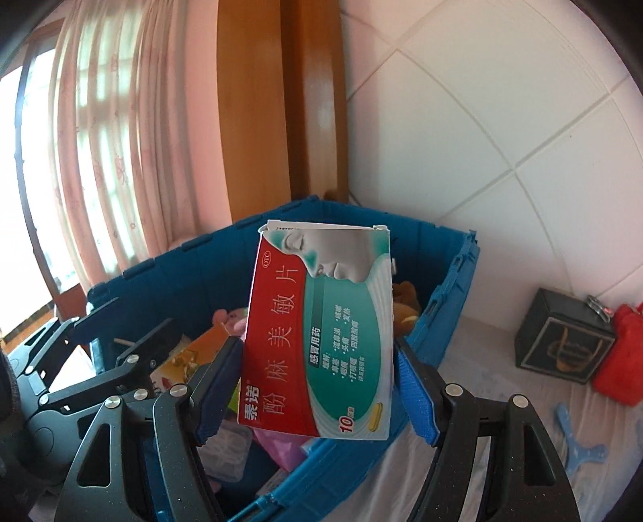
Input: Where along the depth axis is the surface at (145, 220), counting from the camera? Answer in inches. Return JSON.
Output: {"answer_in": 36.8}
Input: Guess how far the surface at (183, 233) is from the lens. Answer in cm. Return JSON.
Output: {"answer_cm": 121.6}
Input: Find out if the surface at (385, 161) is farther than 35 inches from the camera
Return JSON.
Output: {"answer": false}
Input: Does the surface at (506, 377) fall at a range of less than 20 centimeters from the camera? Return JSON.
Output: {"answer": false}
